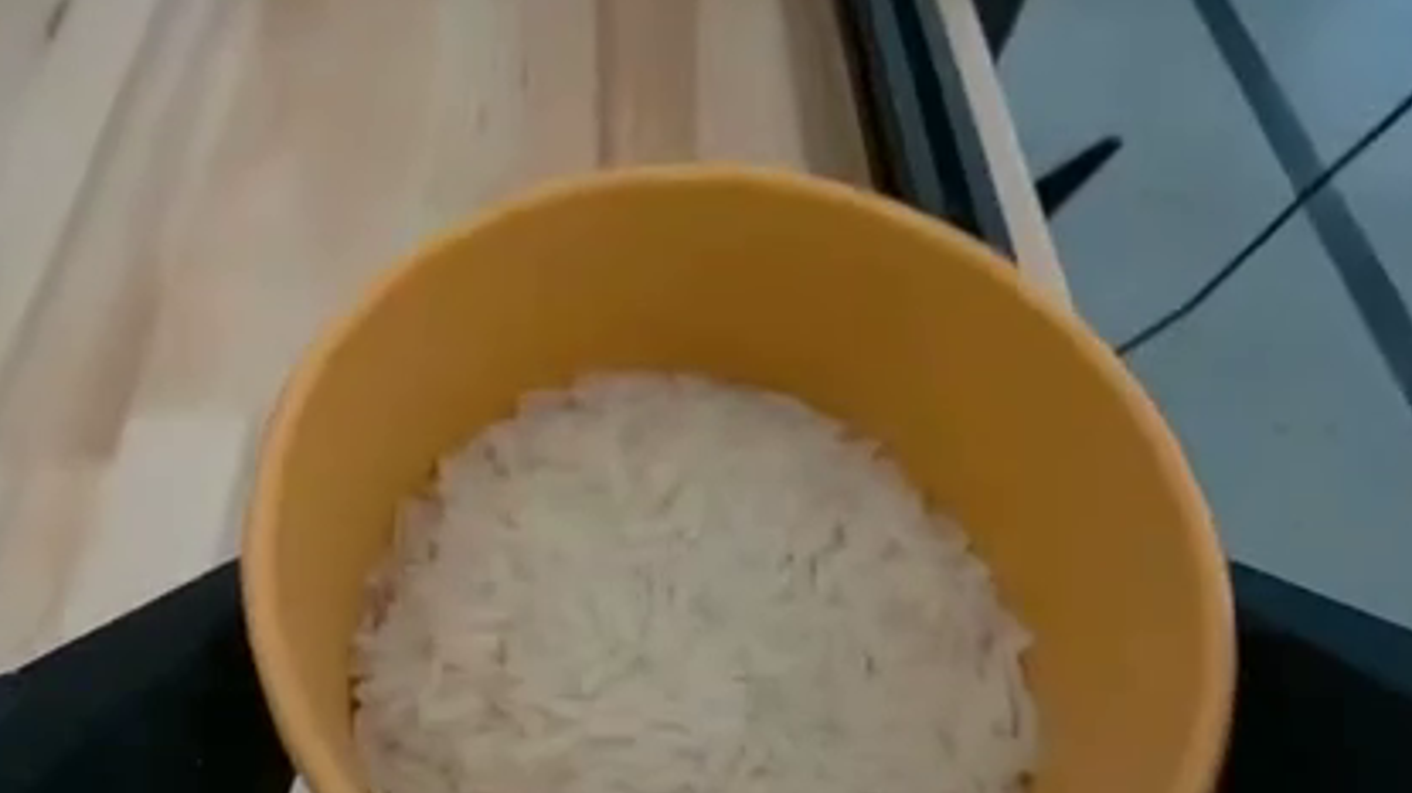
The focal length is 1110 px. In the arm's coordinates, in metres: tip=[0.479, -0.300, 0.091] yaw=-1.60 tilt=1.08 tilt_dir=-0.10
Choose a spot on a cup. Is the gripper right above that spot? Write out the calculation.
Cup: pixel (736, 583)
Going straight down, the gripper lands at: (735, 573)
Error right in the picture ≈ -0.001 m
Error up in the picture ≈ -0.004 m
Picture right, in the arm's axes = (cos(yaw), sin(yaw)) = (cos(-1.60), sin(-1.60)) = (-0.029, -1.000)
Picture up, in the arm's axes = (-sin(yaw), cos(yaw)) = (1.000, -0.029)
Move = error right · picture right + error up · picture up = -0.001 · (-0.029, -1.000) + (-0.004) · (1.000, -0.029) = (-0.004, 0.001) m
Goal = tip + move = (0.479, -0.300) + (-0.004, 0.001) = (0.475, -0.299) m
Length of the move = √((-0.004)² + 0.001²) = 0.004 m
Lined up (within 0.02 m)? 0.004 < 0.02, so yes
